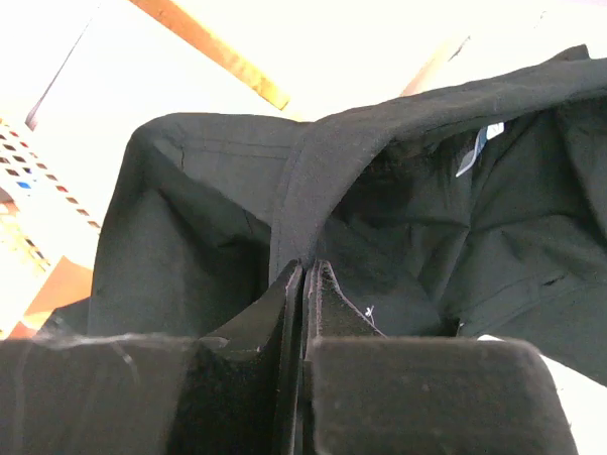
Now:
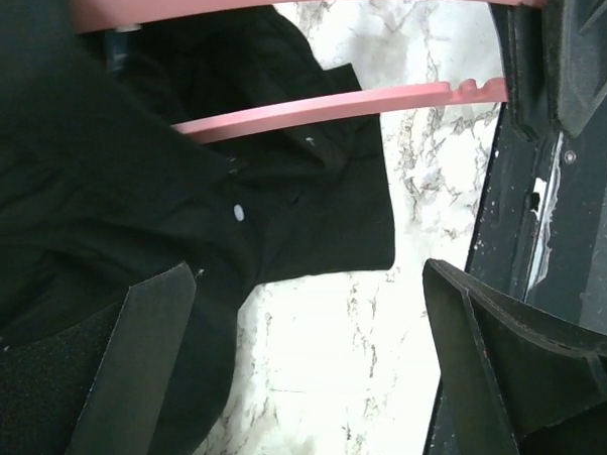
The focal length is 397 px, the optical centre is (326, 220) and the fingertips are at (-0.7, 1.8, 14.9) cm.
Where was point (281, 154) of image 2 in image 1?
[567, 224]
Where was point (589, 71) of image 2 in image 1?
out of view
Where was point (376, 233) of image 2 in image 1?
out of view
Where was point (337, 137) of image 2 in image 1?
out of view
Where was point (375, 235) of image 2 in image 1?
out of view
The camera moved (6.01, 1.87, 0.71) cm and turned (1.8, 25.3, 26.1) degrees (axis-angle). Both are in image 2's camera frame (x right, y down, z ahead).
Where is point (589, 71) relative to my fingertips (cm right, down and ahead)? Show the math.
Match in image 1: out of view, so can't triangulate
Estimated depth ≈ 13.9 cm
Right of the camera ≈ 9.4 cm
Down from the camera ≈ -5.3 cm
Offset = (right, down, depth) - fingertips = (9.4, -5.3, 13.9) - (-0.7, 1.8, 14.9) = (10.1, -7.1, -1.0) cm
If I closed now, would that point be between the fingertips? no
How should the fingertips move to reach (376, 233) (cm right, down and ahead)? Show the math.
Match in image 1: out of view, so can't triangulate
Estimated depth ≈ 35.4 cm
Right of the camera = (x - centre x) × depth / focal length = (376 - 326) × 35.4 / 397 = 4.5 cm
Down from the camera = (y - centre y) × depth / focal length = (233 - 220) × 35.4 / 397 = 1.2 cm
Offset = (right, down, depth) - fingertips = (4.5, 1.2, 35.4) - (-0.7, 1.8, 14.9) = (5.2, -0.6, 20.5) cm
If I closed now, would that point be between the fingertips? no
